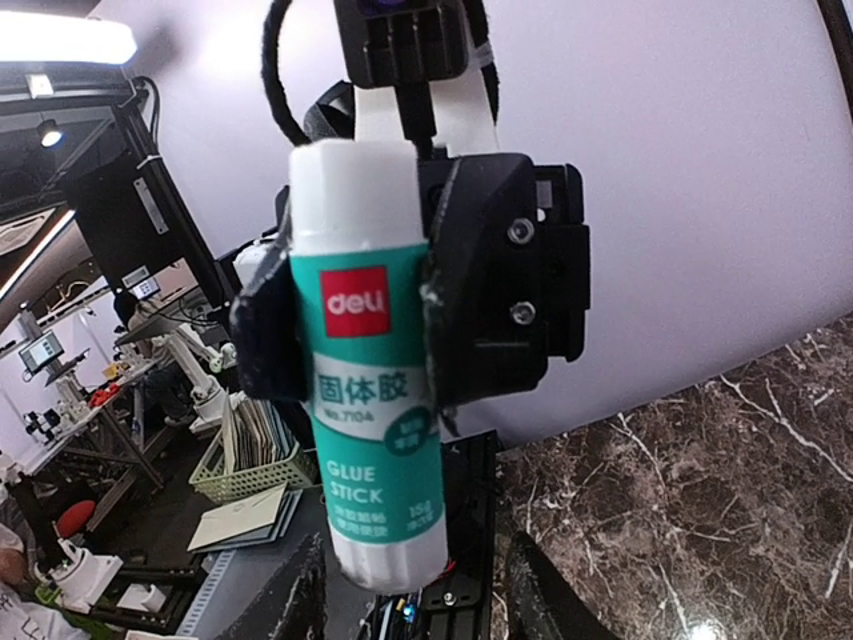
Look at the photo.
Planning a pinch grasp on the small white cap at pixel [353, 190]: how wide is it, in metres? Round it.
0.02 m, roughly.
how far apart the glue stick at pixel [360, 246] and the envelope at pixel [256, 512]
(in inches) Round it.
approx 31 in
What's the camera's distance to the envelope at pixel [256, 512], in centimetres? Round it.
Depth: 72 cm.
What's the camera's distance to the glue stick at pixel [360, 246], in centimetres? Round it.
Somewhere near 6 cm.
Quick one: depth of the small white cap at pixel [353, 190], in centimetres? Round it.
The camera is 6 cm from the small white cap at pixel [353, 190].
